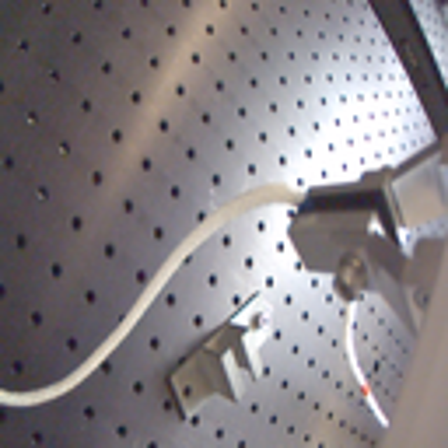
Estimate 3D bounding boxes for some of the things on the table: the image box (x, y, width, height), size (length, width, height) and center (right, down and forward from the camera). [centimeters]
metal bracket: [168, 294, 105, 126]; [9.3, 3.4, 2.9]; [0.9, 7.1, 25.3] cm

